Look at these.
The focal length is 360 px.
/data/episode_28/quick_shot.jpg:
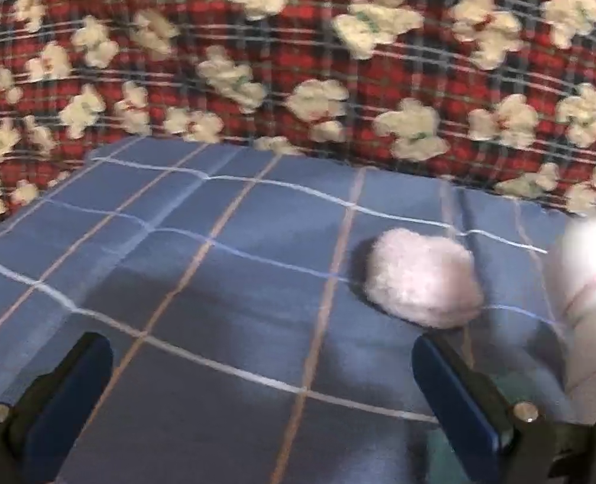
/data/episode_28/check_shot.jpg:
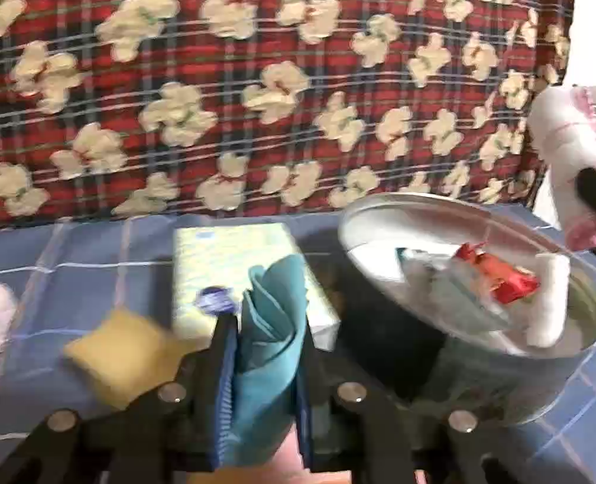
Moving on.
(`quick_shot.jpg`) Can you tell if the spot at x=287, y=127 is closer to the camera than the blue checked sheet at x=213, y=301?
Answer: No
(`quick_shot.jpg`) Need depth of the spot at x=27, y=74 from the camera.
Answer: About 15.0 in
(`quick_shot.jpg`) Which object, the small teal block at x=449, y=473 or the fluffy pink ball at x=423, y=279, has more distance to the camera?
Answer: The fluffy pink ball
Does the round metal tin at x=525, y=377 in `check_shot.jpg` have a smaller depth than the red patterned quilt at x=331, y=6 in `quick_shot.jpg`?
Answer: Yes
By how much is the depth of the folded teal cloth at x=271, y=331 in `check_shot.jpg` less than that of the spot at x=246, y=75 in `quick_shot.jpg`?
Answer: 9.4 in
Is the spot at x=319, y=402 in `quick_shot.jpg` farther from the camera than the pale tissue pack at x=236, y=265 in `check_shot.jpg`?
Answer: No
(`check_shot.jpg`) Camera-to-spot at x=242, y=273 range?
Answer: About 9.2 in
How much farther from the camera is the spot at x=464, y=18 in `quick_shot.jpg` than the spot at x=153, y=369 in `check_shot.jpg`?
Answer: 4.0 in
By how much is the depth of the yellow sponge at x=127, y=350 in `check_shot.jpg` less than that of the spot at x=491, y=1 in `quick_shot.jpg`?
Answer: 3.1 in
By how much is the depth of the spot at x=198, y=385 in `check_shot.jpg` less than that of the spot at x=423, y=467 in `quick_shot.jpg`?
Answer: 2.3 in
